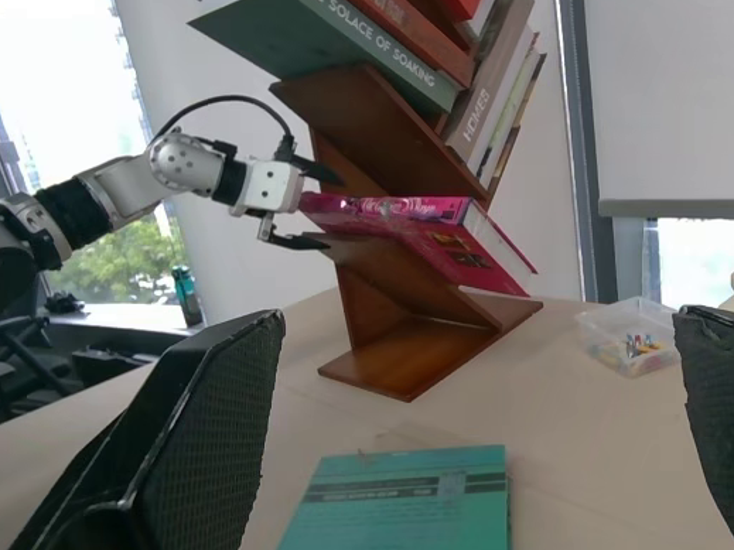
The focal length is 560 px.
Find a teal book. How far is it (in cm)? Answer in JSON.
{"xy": [391, 530], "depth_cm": 39.7}
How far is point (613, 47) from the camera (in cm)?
86.1
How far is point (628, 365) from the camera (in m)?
0.580
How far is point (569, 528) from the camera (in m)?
0.401
